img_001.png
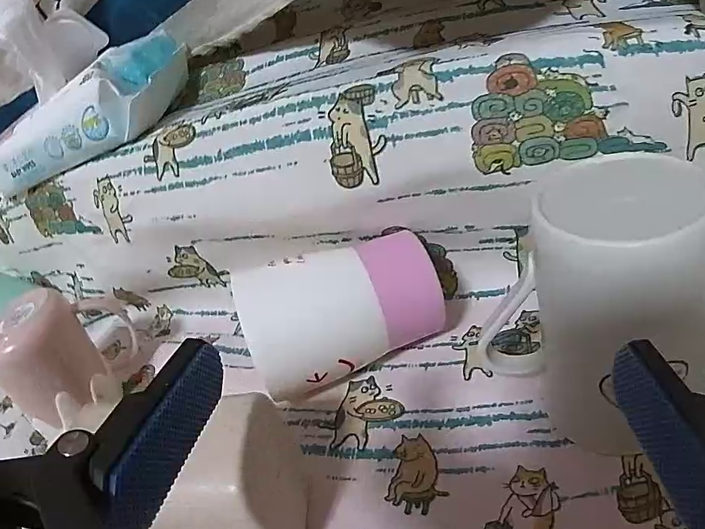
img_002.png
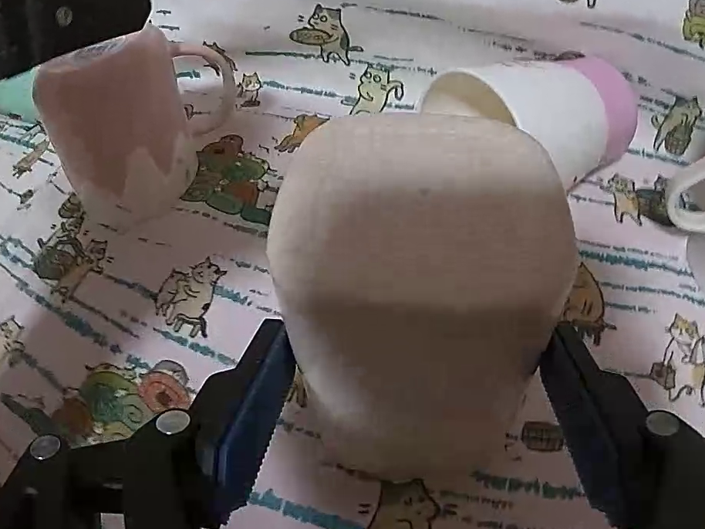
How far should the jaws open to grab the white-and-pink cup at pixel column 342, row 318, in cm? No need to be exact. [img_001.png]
approximately 7 centimetres
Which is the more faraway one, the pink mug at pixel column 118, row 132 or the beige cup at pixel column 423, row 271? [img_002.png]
the pink mug
